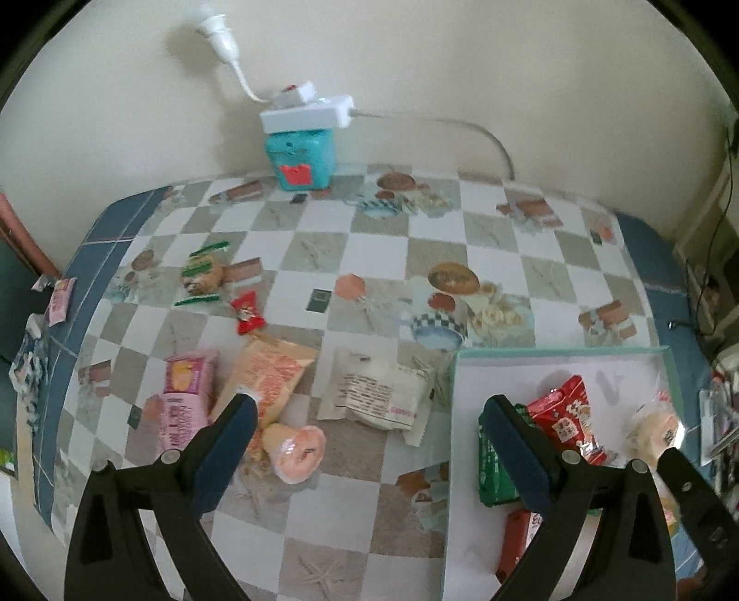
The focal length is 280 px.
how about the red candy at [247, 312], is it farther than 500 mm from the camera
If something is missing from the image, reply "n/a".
no
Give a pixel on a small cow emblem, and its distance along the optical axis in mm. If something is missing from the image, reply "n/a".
n/a
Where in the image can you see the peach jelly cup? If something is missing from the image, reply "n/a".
[298, 450]
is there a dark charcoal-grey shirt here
no
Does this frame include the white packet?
yes
